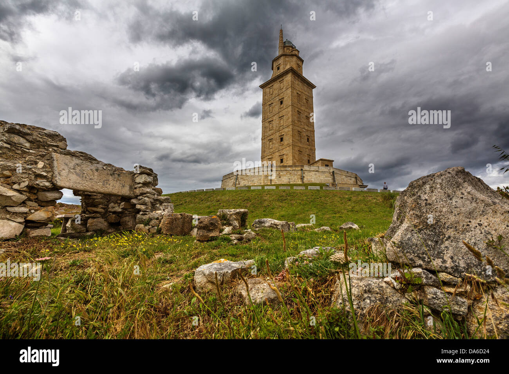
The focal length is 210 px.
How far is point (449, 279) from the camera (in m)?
2.369
